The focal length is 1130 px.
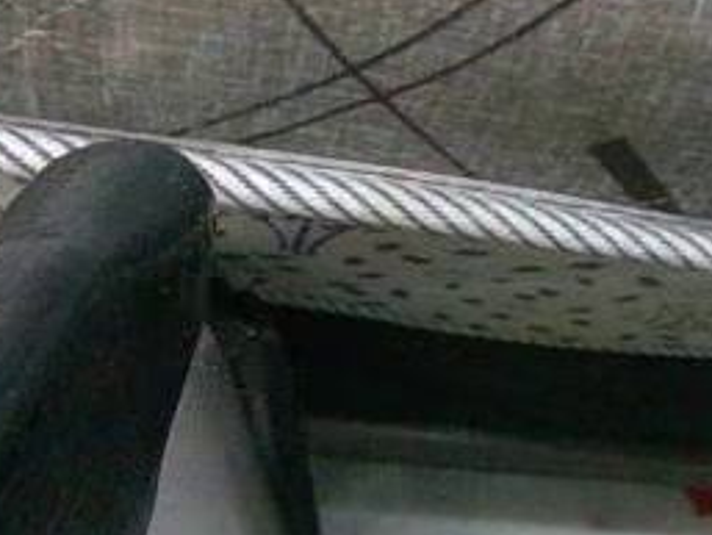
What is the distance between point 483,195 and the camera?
0.708ft

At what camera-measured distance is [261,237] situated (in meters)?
0.24

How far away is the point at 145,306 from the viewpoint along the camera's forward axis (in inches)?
3.35

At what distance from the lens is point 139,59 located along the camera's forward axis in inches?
7.32

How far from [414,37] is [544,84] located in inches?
1.00

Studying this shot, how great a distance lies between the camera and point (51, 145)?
0.20 metres

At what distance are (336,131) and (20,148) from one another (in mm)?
55

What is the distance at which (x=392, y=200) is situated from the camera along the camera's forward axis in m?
0.21

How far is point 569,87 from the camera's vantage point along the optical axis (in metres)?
0.19

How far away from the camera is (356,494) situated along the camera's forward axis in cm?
60.9

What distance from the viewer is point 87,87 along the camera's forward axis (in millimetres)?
192

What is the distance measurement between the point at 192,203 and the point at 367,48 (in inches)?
3.65

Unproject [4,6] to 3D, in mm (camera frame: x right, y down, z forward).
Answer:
(-54, -41, 177)

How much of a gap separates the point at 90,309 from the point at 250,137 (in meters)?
0.13

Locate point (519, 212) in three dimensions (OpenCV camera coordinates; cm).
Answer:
(3.2, -1.1, 21.8)

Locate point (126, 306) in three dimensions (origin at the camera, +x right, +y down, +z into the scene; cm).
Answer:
(-1.6, 0.2, 8.1)

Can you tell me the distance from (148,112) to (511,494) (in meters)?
0.46
